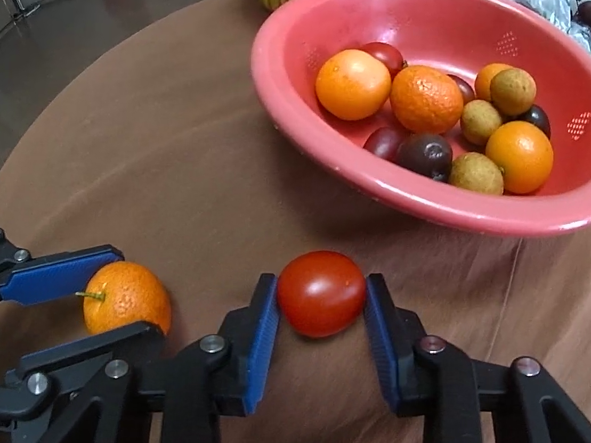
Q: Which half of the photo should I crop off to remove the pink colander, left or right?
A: right
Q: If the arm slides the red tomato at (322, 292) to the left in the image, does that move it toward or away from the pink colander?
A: away from
